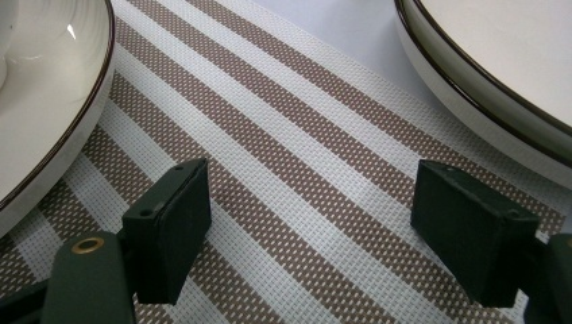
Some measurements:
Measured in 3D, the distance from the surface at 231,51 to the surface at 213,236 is 9.2 centimetres.
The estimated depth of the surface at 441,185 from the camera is 7.5 centimetres.
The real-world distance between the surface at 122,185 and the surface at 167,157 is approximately 1.9 centimetres.
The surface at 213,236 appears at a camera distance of 9.9 centimetres.
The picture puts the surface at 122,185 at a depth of 10.9 centimetres.
